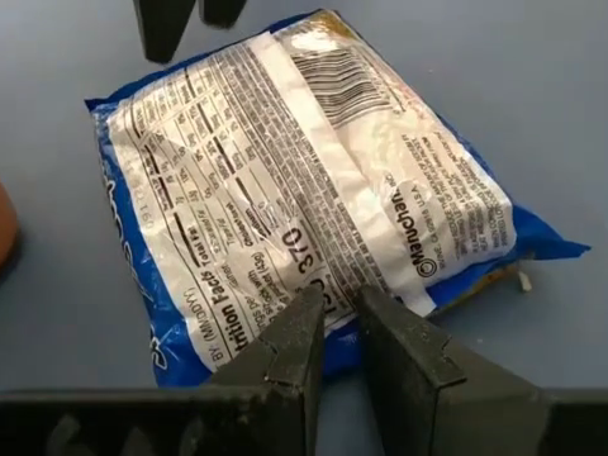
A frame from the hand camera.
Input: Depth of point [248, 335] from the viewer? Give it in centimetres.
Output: About 9.7 centimetres
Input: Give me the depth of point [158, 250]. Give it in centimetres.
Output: About 10.7 centimetres
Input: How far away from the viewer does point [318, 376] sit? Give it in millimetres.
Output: About 82 millimetres
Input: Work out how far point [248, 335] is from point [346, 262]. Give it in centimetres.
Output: About 2.9 centimetres
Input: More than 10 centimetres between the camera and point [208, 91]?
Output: Yes
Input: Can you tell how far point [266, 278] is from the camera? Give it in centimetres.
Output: About 10.1 centimetres
